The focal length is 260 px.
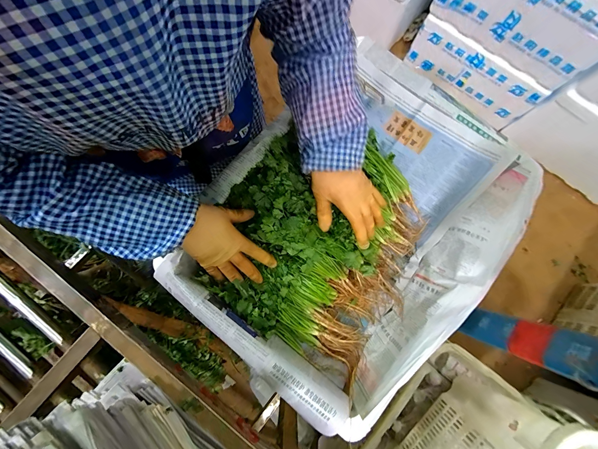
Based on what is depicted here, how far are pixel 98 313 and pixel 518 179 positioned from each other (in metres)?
0.75

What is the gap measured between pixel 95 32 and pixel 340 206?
335mm

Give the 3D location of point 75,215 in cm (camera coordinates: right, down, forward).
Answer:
(-25.0, -1.0, 29.1)

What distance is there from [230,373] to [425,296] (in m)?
0.98

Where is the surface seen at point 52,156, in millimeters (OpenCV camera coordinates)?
(-272, -75, 286)

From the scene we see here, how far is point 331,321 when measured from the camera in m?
0.50

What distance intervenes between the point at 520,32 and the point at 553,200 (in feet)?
2.82

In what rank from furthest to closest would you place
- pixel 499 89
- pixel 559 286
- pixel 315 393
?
pixel 559 286 > pixel 499 89 > pixel 315 393

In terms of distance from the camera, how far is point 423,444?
67.0 cm

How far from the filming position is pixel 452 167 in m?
0.51

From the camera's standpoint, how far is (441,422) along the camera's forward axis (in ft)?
2.25

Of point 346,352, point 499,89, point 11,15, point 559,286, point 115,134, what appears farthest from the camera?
point 559,286

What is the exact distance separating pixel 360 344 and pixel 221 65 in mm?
499

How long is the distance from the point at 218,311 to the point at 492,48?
1366mm

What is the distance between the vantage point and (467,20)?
100.2 cm

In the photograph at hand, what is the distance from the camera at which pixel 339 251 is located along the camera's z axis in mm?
465

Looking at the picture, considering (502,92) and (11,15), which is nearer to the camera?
(11,15)

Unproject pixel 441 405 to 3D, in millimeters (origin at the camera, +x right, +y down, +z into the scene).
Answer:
(404, 512, 733)

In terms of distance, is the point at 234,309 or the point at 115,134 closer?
the point at 115,134

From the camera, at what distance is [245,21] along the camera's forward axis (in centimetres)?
19.1

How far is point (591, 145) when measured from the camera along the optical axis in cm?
112.3

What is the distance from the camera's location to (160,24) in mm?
164
